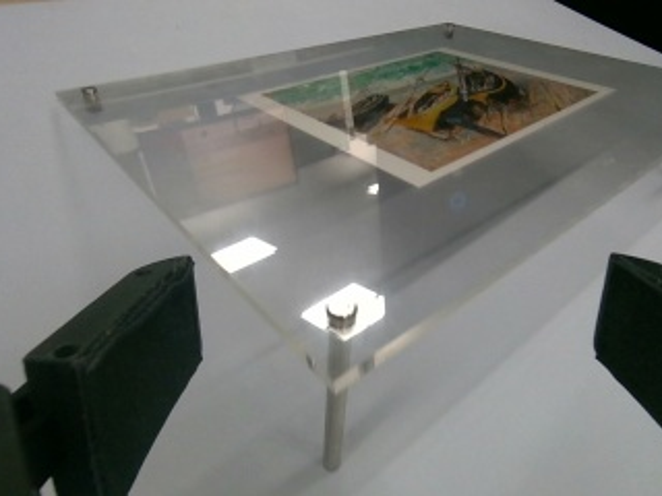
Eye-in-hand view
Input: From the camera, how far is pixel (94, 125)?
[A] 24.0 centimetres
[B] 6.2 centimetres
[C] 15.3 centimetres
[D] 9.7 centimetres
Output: A
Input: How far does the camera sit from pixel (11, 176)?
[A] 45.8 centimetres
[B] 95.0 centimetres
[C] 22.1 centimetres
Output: C
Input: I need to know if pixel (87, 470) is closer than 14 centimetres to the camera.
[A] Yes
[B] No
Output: A
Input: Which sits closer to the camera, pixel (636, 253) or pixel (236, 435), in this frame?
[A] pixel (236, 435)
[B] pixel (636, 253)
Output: A
